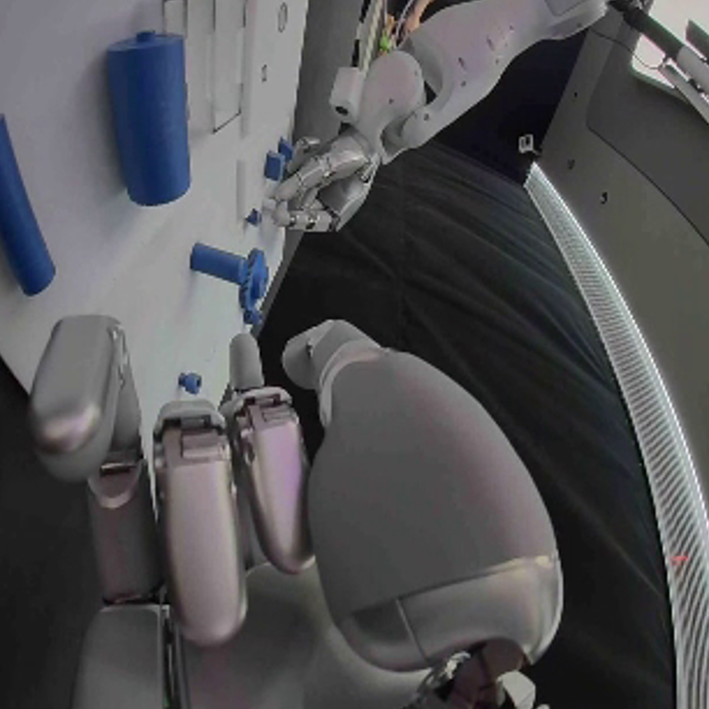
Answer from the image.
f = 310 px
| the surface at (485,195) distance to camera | 228 cm |
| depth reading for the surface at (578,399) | 120 cm |
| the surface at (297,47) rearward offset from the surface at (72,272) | 19 cm |
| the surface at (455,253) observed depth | 154 cm |
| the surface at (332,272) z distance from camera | 116 cm |
